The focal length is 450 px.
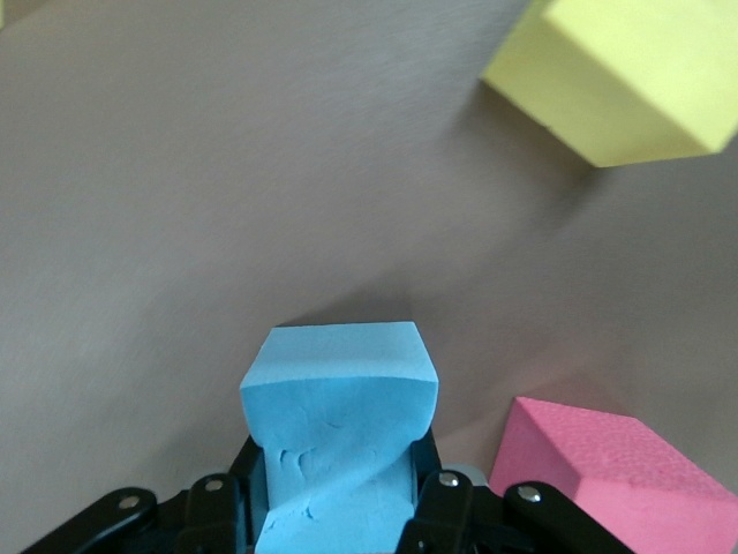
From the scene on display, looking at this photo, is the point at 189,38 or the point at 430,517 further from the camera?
the point at 189,38

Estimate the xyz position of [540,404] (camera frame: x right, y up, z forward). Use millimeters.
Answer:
(73, -55, 193)

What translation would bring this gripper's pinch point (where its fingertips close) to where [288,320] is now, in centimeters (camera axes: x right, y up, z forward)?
(-2.4, 4.2, 2.3)

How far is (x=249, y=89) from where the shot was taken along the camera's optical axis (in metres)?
0.17

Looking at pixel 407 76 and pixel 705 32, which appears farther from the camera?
pixel 407 76

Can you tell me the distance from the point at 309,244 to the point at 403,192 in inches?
1.70

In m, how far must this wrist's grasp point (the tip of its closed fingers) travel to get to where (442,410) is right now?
0.05

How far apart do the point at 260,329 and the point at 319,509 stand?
3.05 inches

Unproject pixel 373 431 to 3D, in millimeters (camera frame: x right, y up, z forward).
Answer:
(0, -46, 134)

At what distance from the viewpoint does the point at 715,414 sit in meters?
0.20

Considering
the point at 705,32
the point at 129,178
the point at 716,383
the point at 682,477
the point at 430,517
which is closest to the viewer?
the point at 430,517

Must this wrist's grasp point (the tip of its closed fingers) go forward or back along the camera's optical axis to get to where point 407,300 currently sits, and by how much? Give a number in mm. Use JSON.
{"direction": "forward", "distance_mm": 23}

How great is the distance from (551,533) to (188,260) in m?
0.15

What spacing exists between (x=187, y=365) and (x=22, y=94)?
121 mm

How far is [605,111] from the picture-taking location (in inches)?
5.36

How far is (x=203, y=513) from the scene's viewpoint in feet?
0.33

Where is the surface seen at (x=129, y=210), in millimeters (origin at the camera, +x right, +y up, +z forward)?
(-96, 27, 177)

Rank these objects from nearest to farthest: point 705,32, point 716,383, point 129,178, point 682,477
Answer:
point 705,32 → point 682,477 → point 129,178 → point 716,383

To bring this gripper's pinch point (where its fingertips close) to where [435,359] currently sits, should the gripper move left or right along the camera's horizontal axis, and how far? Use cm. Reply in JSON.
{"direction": "right", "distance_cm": 3.8}

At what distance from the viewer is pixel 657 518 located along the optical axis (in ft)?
0.47

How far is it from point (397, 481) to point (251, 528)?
0.04 m

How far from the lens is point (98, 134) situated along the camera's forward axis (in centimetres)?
17.1

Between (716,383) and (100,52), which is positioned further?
(716,383)

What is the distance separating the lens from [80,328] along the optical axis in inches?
7.24

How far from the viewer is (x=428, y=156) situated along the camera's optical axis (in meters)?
0.18

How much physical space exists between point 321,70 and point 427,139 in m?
0.05

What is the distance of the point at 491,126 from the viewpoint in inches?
6.93
